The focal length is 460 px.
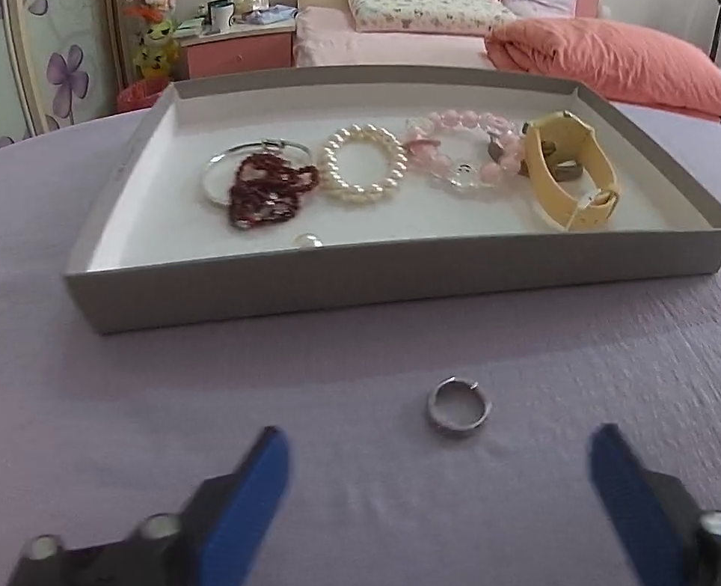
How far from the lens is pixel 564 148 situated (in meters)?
0.255

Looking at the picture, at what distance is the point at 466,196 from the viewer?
0.245 m

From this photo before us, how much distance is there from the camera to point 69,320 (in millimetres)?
185

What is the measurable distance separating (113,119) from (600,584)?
0.445 meters

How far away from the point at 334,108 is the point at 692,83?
121.0 cm

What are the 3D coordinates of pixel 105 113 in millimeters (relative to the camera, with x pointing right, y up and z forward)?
(-1172, 794, 1716)

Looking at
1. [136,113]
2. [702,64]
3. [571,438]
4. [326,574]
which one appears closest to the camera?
[326,574]

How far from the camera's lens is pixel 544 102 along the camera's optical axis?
1.084 feet

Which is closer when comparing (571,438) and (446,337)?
(571,438)

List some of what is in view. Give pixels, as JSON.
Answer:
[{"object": "ring", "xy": [459, 406]}, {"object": "loose pearl", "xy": [310, 241]}]

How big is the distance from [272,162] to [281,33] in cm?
168.0

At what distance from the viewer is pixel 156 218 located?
0.232 m

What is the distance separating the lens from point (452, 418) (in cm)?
15.2

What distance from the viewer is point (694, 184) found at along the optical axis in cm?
21.7

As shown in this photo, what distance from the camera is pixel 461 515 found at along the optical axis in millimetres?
129

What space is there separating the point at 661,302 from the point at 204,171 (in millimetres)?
261

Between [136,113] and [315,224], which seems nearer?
[315,224]

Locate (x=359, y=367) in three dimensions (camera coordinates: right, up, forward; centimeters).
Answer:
(-0.1, -2.7, 16.9)
